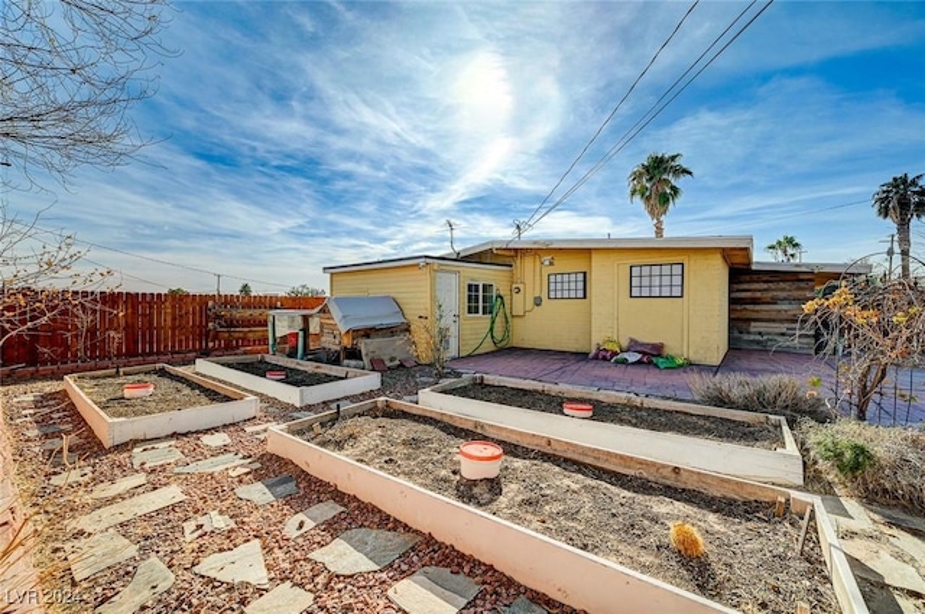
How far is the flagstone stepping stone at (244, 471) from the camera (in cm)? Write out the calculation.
Edge pixels: (228, 474), (260, 464)
Physical span ≈ 31.4 cm
Apparent span = √((260 - 228)² + (474 - 464)²) = 34 px
Focal length ≈ 380 px
Distance = focal length × physical span / apparent span = 380 × 31.4 / 34 = 350.9 cm
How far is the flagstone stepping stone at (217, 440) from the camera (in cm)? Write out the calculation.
Edge pixels: (201, 442), (230, 438)
Physical span ≈ 32.4 cm
Apparent span = √((230 - 201)² + (442 - 438)²) = 29 px
Distance = focal length × physical span / apparent span = 380 × 32.4 / 29 = 424.6 cm
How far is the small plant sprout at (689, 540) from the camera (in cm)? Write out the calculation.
Edge pixels: (687, 523), (687, 557)
Physical span ≈ 18.3 cm
Apparent span = 557 - 523 = 34 px
Distance = focal length × physical span / apparent span = 380 × 18.3 / 34 = 204.5 cm
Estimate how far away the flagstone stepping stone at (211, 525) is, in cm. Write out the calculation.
Edge pixels: (183, 536), (233, 520)
Physical span ≈ 35.2 cm
Apparent span = √((233 - 183)² + (536 - 520)²) = 52 px
Distance = focal length × physical span / apparent span = 380 × 35.2 / 52 = 257.2 cm
